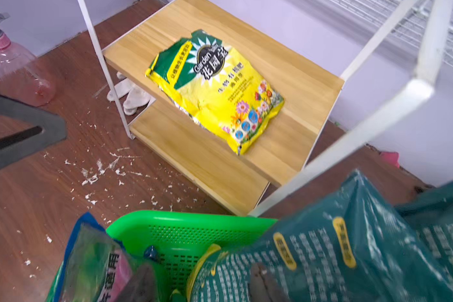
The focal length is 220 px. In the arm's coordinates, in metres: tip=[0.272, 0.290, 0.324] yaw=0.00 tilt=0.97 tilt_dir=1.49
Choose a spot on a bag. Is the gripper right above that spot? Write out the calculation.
Bag: pixel (202, 73)
Spot straight below the gripper: (178, 279)
Error right in the picture ≈ 0.008 m
Error up in the picture ≈ 0.192 m
Picture right, in the arm's axes = (cos(yaw), sin(yaw)) = (cos(0.00), sin(0.00)) = (1.000, 0.000)
Picture up, in the arm's axes = (-sin(yaw), cos(yaw)) = (0.000, 1.000)
Move = error right · picture right + error up · picture up = 0.008 · (1.000, 0.000) + 0.192 · (0.000, 1.000) = (0.008, 0.192) m
Goal = tip + move = (0.272, 0.290) + (0.008, 0.192) = (0.280, 0.482) m
Length of the move = √(0.008² + 0.192²) = 0.192 m
Lined up (within 0.02 m)? 0.192 ≥ 0.02, so no
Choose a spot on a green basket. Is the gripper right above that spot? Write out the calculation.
Green basket: pixel (180, 233)
Spot straight below the gripper: (178, 279)
Error right in the picture ≈ -0.002 m
Error up in the picture ≈ 0.059 m
Picture right, in the arm's axes = (cos(yaw), sin(yaw)) = (cos(0.00), sin(0.00)) = (1.000, 0.000)
Picture up, in the arm's axes = (-sin(yaw), cos(yaw)) = (0.000, 1.000)
Move = error right · picture right + error up · picture up = -0.002 · (1.000, 0.000) + 0.059 · (0.000, 1.000) = (-0.002, 0.059) m
Goal = tip + move = (0.272, 0.290) + (-0.002, 0.059) = (0.270, 0.349) m
Length of the move = √((-0.002)² + 0.059²) = 0.059 m
Lined up (within 0.02 m)? 0.059 ≥ 0.02, so no
